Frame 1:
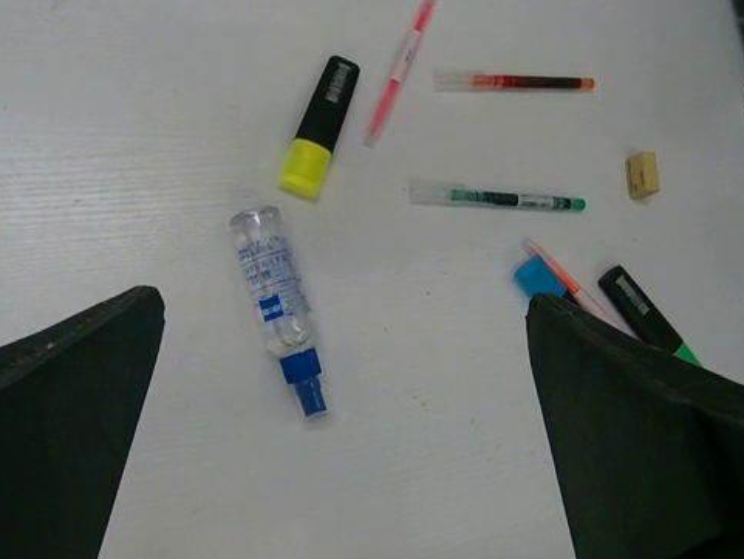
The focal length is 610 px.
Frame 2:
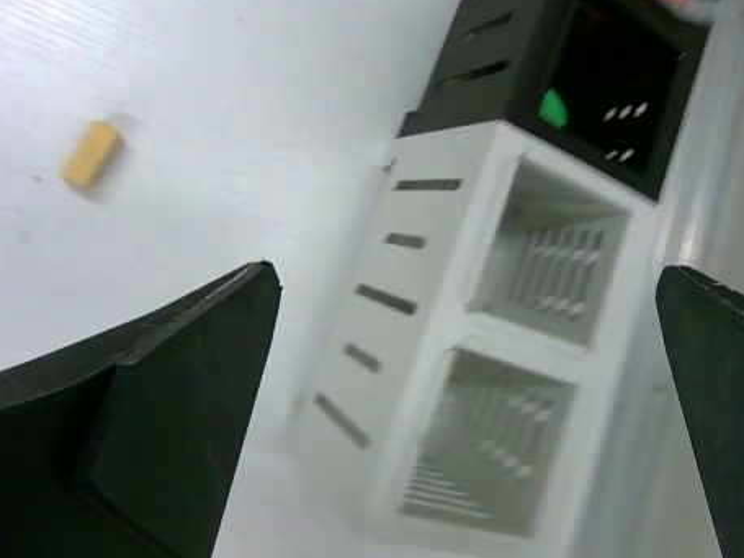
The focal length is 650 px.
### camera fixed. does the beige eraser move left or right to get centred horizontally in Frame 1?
left

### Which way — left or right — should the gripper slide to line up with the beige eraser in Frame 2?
left

